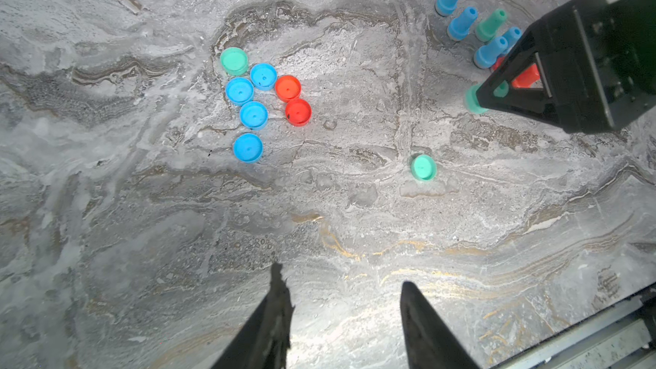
1. lateral/vertical alignment correction for the green cap @ (233,60)
left by 4.5 inches and up by 2.1 inches
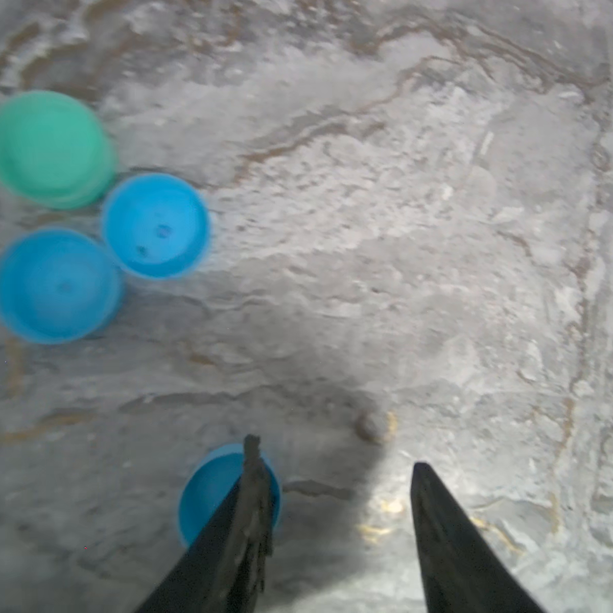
2. lateral/vertical alignment correction for the blue cap @ (209,494)
left by 1.4 inches and down by 0.1 inches
